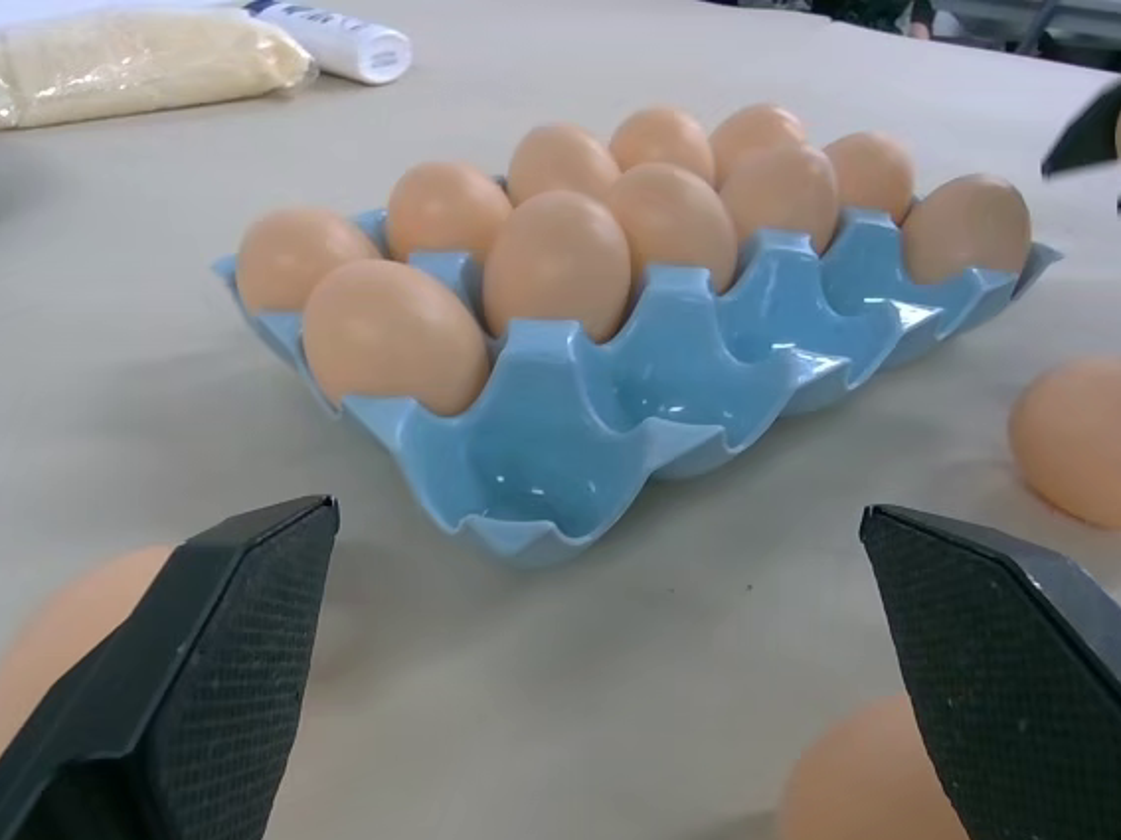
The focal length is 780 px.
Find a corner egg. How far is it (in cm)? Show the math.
Pixel: (386, 335)
Endpoints: (303, 327), (484, 344)
Size in pixels = sqrt((484 - 303)^2 + (344 - 327)^2) = 182 px
Actual size: about 4.1 cm
Depth = focal length * actual size / size in pixels = 780 * 4.1 / 182 = 17.6 cm
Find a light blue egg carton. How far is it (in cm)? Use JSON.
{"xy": [528, 475], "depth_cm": 17.7}
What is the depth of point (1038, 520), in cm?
20.2
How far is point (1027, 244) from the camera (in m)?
0.241
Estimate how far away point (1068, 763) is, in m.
0.064
